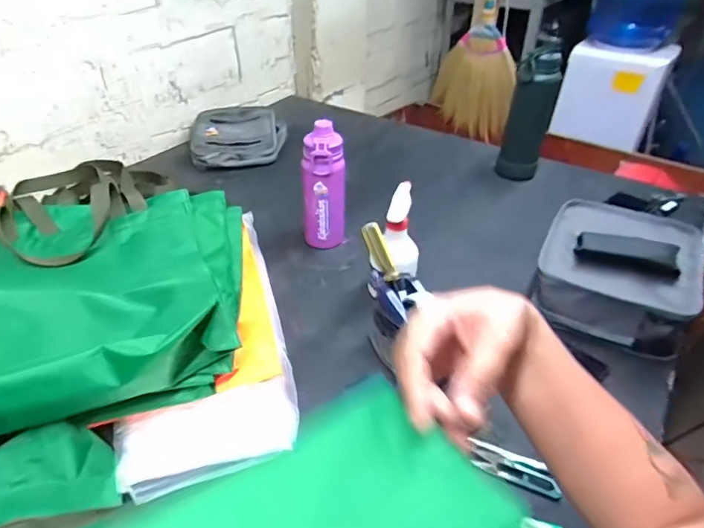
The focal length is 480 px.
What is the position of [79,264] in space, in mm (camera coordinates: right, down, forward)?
(-410, 1, 704)

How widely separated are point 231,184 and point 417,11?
4.800 feet

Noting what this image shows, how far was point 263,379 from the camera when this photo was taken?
2.015 ft

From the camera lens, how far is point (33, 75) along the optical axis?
0.983 m

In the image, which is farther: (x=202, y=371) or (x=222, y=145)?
(x=222, y=145)

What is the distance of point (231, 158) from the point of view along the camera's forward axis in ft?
3.872

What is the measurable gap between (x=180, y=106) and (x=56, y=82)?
332 mm

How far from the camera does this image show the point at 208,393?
1.979 ft

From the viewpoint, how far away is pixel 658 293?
0.730 metres

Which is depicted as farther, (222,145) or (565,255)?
(222,145)

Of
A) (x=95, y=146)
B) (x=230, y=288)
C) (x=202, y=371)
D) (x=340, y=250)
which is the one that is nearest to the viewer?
(x=202, y=371)

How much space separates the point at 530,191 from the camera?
47.19 inches

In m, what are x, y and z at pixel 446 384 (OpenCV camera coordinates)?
(0.059, 0.076, 0.303)

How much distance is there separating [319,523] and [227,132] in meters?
1.024

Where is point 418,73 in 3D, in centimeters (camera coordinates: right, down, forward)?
(31.4, -91.2, 234.1)

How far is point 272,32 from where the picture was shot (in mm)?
1457

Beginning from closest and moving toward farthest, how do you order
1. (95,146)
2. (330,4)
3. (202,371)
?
(202,371) → (95,146) → (330,4)

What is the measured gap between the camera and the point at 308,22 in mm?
1490

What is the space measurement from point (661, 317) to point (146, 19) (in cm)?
122.1

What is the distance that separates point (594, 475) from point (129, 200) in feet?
2.470

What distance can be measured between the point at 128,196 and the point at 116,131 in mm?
478

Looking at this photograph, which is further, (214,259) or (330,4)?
(330,4)

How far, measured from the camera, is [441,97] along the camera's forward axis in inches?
80.20
